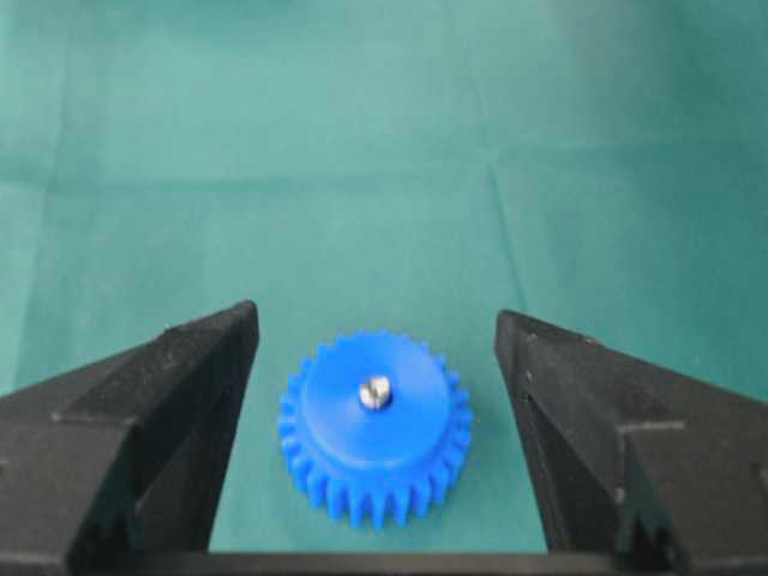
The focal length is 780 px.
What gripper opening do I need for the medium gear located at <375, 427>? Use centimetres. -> Probably around 7.9 cm.
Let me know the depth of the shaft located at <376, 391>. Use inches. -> Around 12.0 in.
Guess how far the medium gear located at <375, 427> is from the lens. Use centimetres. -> 29.9 cm, roughly.
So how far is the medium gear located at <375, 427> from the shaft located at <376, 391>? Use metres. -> roughly 0.015 m
